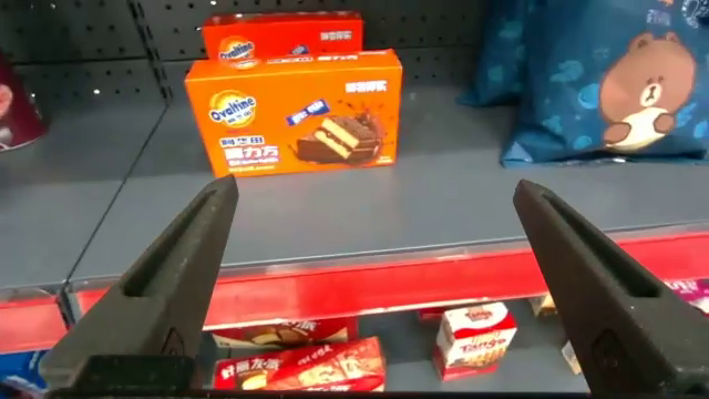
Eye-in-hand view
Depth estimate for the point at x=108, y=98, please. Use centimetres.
47.6 centimetres
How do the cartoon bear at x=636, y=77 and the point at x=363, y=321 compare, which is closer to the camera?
the cartoon bear at x=636, y=77
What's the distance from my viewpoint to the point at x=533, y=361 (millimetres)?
661 millimetres
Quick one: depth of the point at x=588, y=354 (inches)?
3.3 inches
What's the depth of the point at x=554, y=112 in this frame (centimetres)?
34.0 centimetres
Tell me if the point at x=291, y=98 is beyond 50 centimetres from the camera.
no
